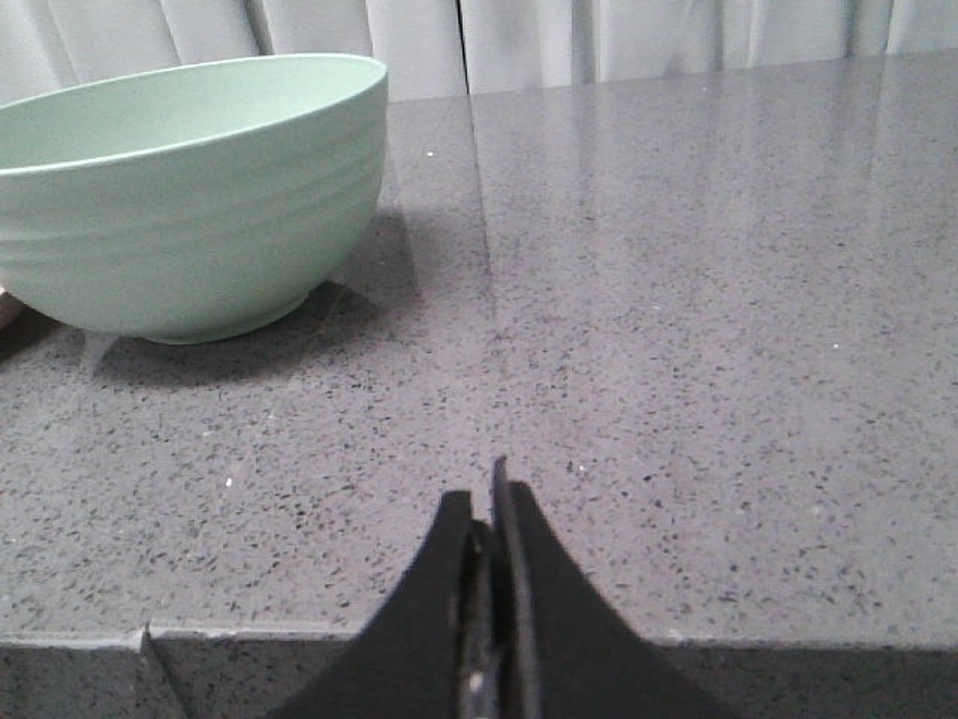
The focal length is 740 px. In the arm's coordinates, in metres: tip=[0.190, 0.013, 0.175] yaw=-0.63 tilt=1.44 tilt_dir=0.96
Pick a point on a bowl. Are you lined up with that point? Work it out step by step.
Bowl: pixel (186, 196)
Spot straight below the gripper: below the image
Gap right in the image ≈ -0.099 m
Gap up in the image ≈ 0.158 m
Image right, in the arm's axes = (cos(yaw), sin(yaw)) = (cos(-0.63), sin(-0.63)) = (0.808, -0.589)
Image up, in the arm's axes = (-sin(yaw), cos(yaw)) = (0.589, 0.808)
Move = gap right × image right + gap up × image up = -0.099 × (0.808, -0.589) + 0.158 × (0.589, 0.808) = (0.013, 0.186) m
New position = tip + move = (0.190, 0.013) + (0.013, 0.186) = (0.203, 0.199) m
Length of the move = √(0.013² + 0.186²) = 0.186 m
Lined up (within 0.02 m)? 0.186 ≥ 0.02, so no
